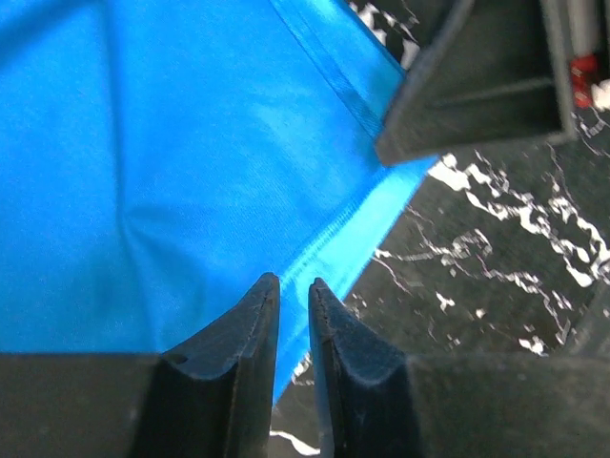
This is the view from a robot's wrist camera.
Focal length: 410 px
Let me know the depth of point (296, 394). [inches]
9.9 inches.

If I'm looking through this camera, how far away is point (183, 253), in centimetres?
20.4 centimetres.

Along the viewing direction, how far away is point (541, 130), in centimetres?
16.0 centimetres.

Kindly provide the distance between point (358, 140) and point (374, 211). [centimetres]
4.0 centimetres.

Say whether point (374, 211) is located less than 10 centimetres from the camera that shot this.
Nope.

